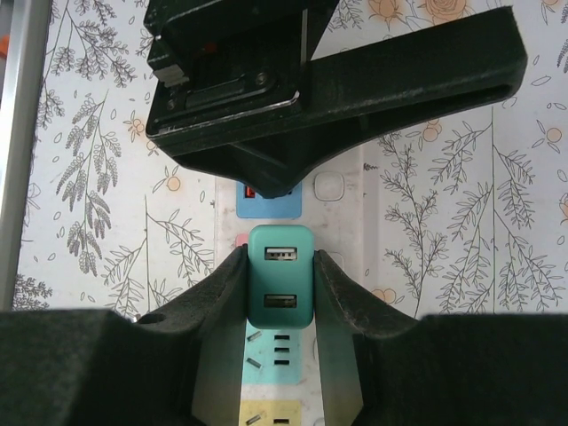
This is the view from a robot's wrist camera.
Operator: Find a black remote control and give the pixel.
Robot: not in the image
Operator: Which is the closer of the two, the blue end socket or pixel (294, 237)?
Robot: pixel (294, 237)
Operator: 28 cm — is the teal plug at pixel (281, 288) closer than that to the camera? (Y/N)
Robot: Y
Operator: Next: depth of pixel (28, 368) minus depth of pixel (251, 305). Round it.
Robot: -10 cm
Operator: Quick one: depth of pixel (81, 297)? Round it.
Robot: 21 cm
